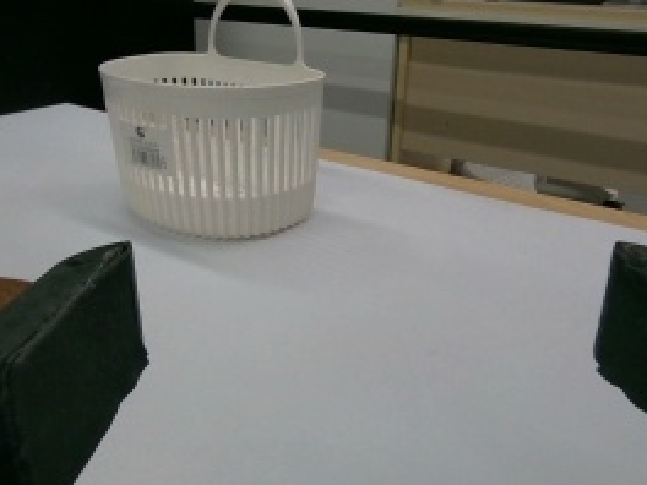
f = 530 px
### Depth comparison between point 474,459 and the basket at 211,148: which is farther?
the basket at 211,148

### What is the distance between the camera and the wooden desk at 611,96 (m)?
1.266m

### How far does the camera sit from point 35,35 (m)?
1.071m

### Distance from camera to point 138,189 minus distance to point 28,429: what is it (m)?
0.293m

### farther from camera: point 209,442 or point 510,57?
point 510,57

